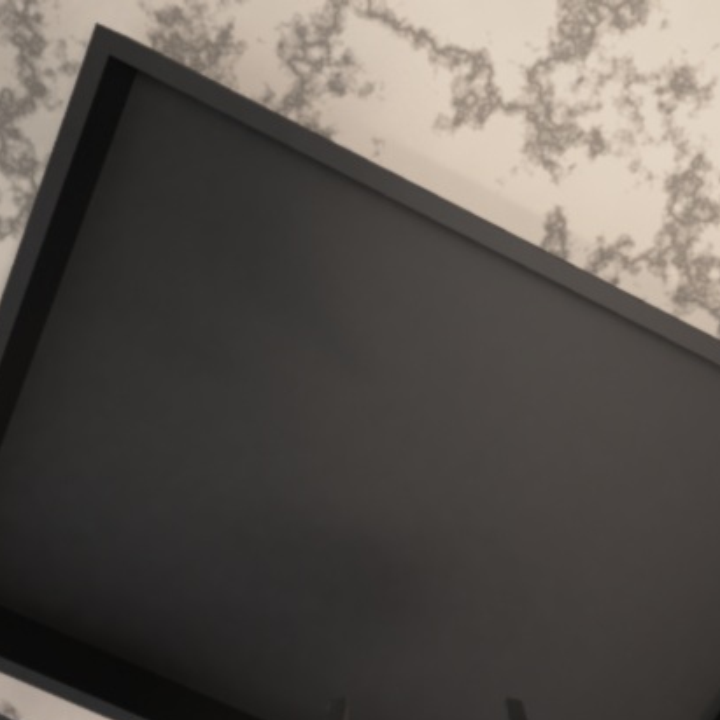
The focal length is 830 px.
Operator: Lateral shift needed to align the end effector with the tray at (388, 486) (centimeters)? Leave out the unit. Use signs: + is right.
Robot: -1.3
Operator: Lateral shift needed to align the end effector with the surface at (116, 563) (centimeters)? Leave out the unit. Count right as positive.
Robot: -10.8
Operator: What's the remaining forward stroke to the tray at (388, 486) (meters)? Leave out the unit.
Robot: 0.112
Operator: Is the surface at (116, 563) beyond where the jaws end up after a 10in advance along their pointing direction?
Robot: No
